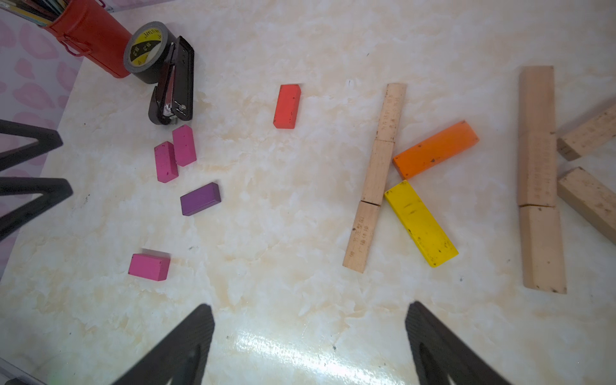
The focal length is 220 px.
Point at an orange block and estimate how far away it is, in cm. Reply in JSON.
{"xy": [456, 138], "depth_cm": 24.9}
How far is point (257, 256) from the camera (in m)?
0.297
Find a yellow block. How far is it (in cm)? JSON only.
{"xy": [433, 242], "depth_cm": 23.3}
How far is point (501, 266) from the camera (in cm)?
22.5
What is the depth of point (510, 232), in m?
0.229
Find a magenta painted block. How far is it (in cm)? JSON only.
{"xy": [148, 266], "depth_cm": 32.2}
